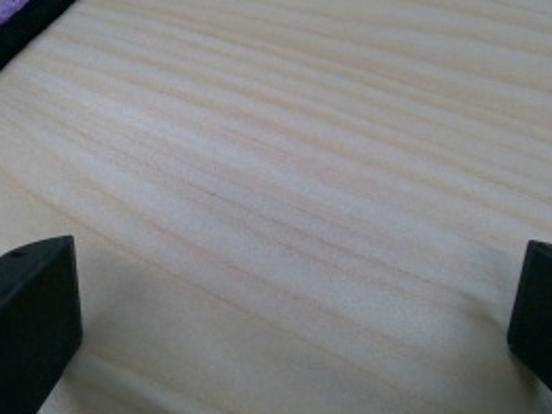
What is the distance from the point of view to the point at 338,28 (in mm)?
144

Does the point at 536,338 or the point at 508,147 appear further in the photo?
the point at 508,147

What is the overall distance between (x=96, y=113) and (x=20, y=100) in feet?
0.074

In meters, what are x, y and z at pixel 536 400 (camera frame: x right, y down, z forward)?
(0.052, 0.039, 0.094)

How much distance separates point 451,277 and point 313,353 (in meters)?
0.036

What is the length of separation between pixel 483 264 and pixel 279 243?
0.047 m

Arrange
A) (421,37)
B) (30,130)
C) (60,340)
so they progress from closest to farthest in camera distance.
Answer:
(60,340) → (30,130) → (421,37)

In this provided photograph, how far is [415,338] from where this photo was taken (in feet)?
0.322

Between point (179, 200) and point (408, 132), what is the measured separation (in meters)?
0.063

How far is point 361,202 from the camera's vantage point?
0.114 m

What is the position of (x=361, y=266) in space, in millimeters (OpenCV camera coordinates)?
(19, 14, 105)

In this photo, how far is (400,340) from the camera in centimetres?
9.8

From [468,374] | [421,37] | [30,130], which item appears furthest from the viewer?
[421,37]

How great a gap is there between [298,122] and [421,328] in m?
0.060

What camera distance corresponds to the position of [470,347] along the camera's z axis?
9.8cm

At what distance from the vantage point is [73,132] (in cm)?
11.9

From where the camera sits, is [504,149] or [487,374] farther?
[504,149]

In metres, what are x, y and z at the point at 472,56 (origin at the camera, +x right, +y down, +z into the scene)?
(0.058, -0.044, 0.141)

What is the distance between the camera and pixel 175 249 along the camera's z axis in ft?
0.344

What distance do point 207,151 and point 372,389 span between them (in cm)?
6.8

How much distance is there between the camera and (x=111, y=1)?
145 millimetres

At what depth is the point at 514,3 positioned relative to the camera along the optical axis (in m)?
0.154

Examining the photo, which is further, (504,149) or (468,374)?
(504,149)
